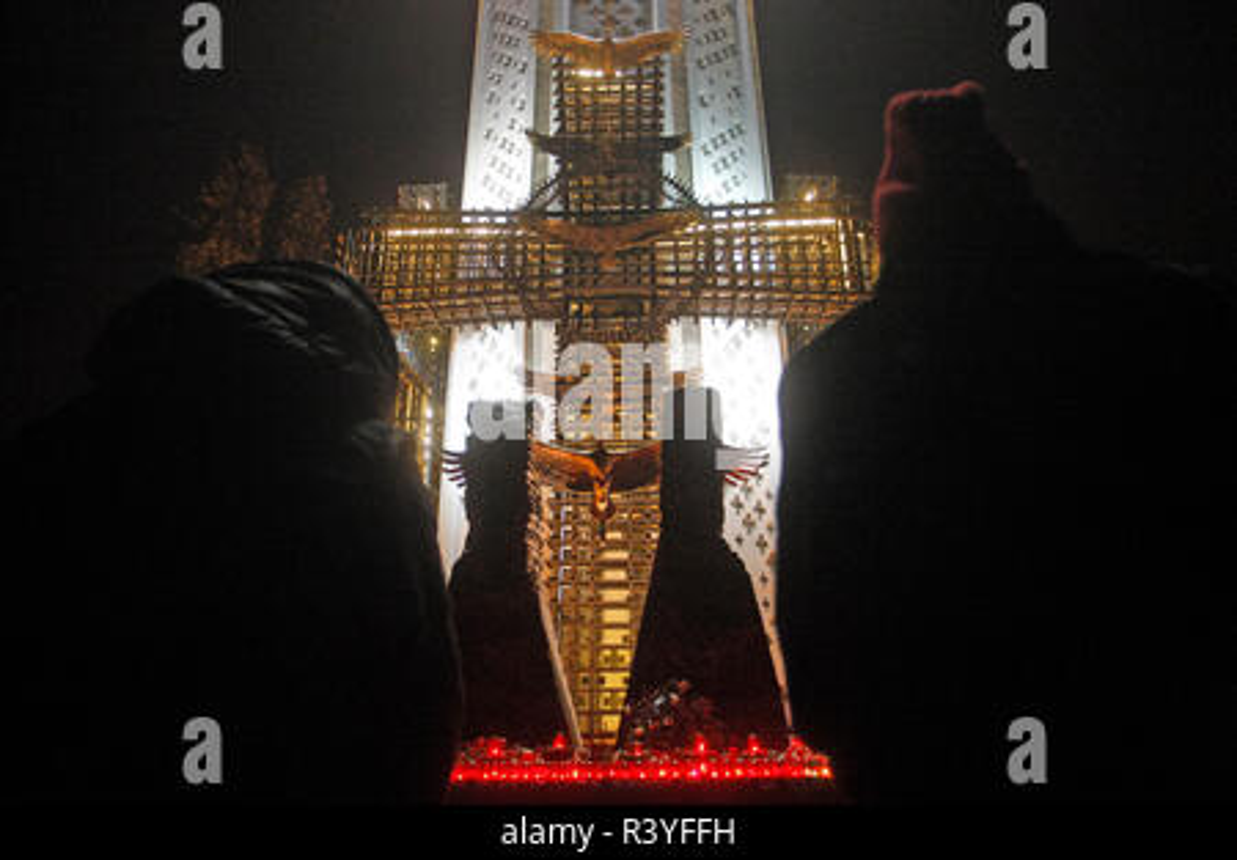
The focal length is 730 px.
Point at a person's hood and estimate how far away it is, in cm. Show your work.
Location: (254, 347)
Endpoints: (100, 342), (397, 353)
Apparent size = √((397 − 100)² + (353 − 342)²) = 297 px
Real size ≈ 29.0 cm
Distance from the camera = focal length × real size / apparent size = 730 × 29.0 / 297 = 71.3 cm
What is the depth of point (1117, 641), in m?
0.662
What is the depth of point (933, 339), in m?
0.731
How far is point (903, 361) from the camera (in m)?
0.728
